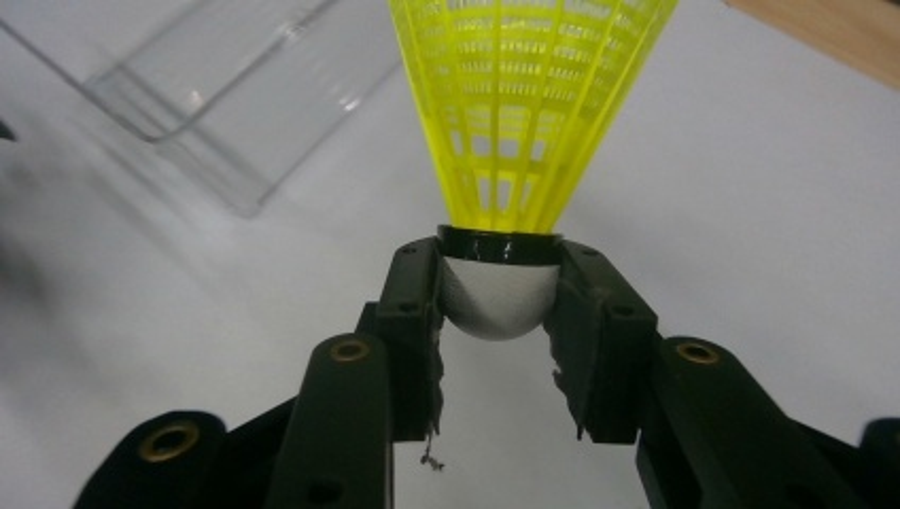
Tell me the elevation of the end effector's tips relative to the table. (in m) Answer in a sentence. The drop is 0.121 meters.
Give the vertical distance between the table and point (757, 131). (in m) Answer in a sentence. It's 0.000 meters up.
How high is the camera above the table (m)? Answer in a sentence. It's 0.229 meters up.
